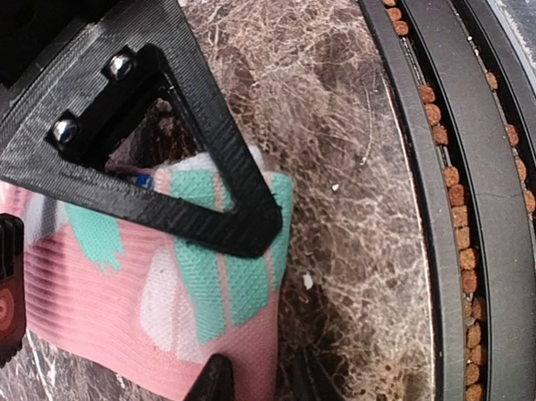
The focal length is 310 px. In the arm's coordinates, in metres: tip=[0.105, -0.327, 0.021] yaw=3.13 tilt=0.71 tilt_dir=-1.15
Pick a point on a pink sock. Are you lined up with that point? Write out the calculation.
Pink sock: at (141, 301)
Where the gripper would land if lowered vertically: (261, 362)
Gap right in the image ≈ -0.044 m
Gap up in the image ≈ 0.018 m
Image right, in the arm's axes = (cos(yaw), sin(yaw)) = (cos(3.13), sin(3.13)) = (-1.000, 0.012)
Image up, in the arm's axes = (-sin(yaw), cos(yaw)) = (-0.012, -1.000)
Move = gap right * image right + gap up * image up = -0.044 * (-1.000, 0.012) + 0.018 * (-0.012, -1.000) = (0.044, -0.019) m
Goal = tip + move = (0.105, -0.327) + (0.044, -0.019) = (0.149, -0.346) m
Length of the move = sqrt(0.044^2 + (-0.019)^2) = 0.048 m
Lined up (within 0.02 m)? 0.048 >= 0.02, so no
